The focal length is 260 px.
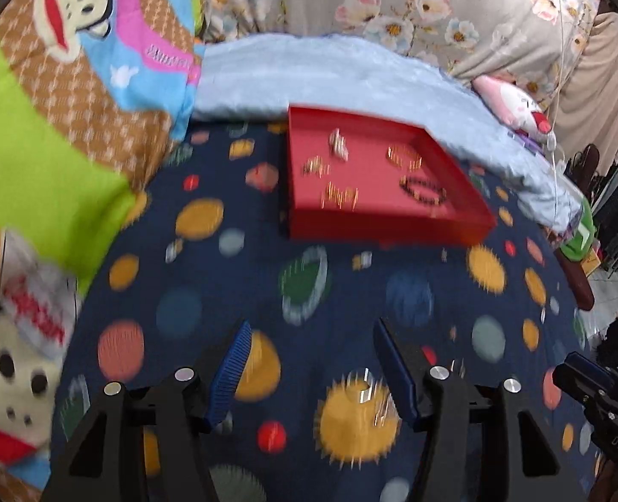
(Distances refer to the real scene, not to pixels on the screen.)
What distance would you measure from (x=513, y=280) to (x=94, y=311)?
0.473m

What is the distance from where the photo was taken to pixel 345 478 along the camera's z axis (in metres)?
0.129

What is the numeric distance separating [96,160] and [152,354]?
0.222 m

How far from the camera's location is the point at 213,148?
342 millimetres

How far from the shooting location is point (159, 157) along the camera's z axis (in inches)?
11.76

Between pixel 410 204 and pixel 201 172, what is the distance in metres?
0.271

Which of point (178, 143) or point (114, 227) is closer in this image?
point (114, 227)

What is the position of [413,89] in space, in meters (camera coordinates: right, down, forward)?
(0.318, -0.492, 0.644)

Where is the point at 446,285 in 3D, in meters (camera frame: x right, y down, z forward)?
(0.143, 0.035, 0.246)

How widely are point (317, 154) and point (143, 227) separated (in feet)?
0.816

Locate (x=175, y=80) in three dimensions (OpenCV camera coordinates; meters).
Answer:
(-0.227, -0.289, 0.333)

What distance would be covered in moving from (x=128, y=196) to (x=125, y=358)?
19.2 centimetres

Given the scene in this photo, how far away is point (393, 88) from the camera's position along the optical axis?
58.1 centimetres

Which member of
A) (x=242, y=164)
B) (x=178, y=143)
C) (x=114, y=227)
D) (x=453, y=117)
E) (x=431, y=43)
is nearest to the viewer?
(x=114, y=227)

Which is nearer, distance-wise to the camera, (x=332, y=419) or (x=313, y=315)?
(x=332, y=419)

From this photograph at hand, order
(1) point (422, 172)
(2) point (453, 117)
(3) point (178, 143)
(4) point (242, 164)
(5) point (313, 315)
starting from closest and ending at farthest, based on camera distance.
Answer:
(5) point (313, 315), (4) point (242, 164), (3) point (178, 143), (1) point (422, 172), (2) point (453, 117)

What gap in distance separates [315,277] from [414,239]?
118 mm

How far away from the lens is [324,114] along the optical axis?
372 millimetres

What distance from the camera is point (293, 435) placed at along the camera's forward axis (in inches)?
5.80

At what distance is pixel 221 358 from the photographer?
83mm

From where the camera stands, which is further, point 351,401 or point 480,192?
point 480,192

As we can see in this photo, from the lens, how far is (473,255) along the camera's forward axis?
28.1cm

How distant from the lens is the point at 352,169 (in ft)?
1.134
